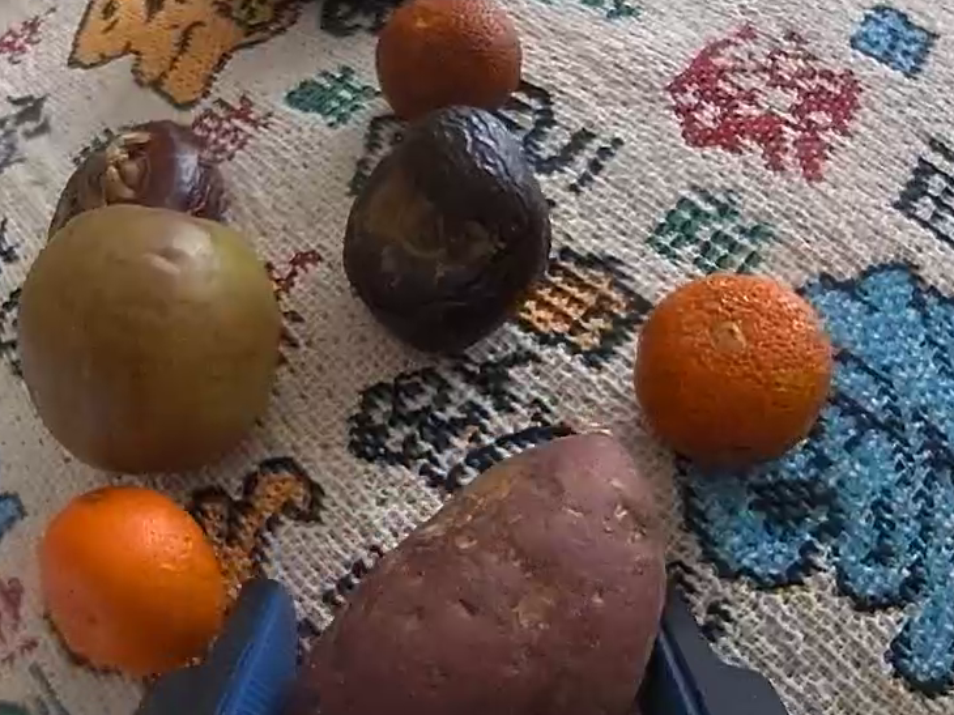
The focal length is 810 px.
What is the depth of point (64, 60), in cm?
22.6
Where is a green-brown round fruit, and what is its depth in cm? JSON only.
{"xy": [150, 315], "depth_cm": 12.1}
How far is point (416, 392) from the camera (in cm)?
15.1
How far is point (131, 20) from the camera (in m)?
0.225
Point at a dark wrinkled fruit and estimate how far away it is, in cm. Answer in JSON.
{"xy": [157, 162], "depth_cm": 16.4}
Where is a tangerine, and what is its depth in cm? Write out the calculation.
Pixel: (731, 362)
Opposite edges: (732, 275), (732, 465)
Size in the image = 465 - 275 = 190 px
Real size ≈ 3.0 cm
Distance from the camera = focal length · real size / size in the image = 810 · 3.0 / 190 = 12.8 cm
